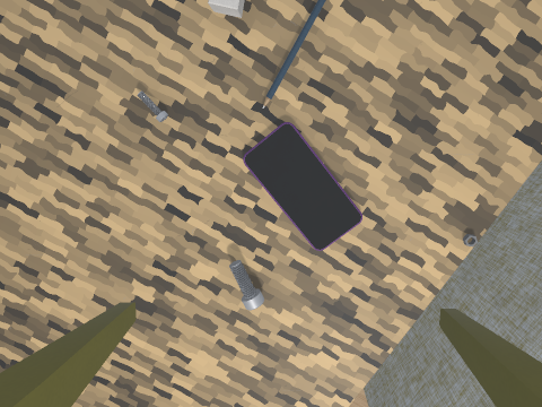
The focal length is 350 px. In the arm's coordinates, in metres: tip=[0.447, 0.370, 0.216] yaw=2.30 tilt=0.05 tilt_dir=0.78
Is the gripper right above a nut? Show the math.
Nut: at (472, 242)
Spot straight below the gripper: (288, 174)
Offset right in the image ~ 0.217 m
Offset up in the image ~ -0.077 m
Image right, in the arm's axes = (cos(yaw), sin(yaw)) = (cos(2.30), sin(2.30)) = (-0.666, 0.746)
Image up, in the arm's axes = (-sin(yaw), cos(yaw)) = (-0.746, -0.666)
Move = offset right * image right + offset up * image up = 0.217 * (-0.666, 0.746) + (-0.077) * (-0.746, -0.666) = (-0.087, 0.213) m
Target = tip + move = (0.447, 0.370) + (-0.087, 0.213) = (0.360, 0.583) m
Distance to move = sqrt((-0.087)**2 + 0.213**2) = 0.230 m
Lined up (within 0.02 m)? 0.230 >= 0.02, so no
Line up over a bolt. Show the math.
Bolt: at (246, 286)
Spot straight below the gripper: (288, 174)
Offset right in the image ~ -0.047 m
Offset up in the image ~ -0.131 m
Image right, in the arm's axes = (cos(yaw), sin(yaw)) = (cos(2.30), sin(2.30)) = (-0.666, 0.746)
Image up, in the arm's axes = (-sin(yaw), cos(yaw)) = (-0.746, -0.666)
Move = offset right * image right + offset up * image up = -0.047 * (-0.666, 0.746) + (-0.131) * (-0.746, -0.666) = (0.129, 0.052) m
Target = tip + move = (0.447, 0.370) + (0.129, 0.052) = (0.576, 0.422) m
Distance to move = sqrt(0.129**2 + 0.052**2) = 0.139 m
Already lined up (within 0.02 m)? 0.139 >= 0.02, so no
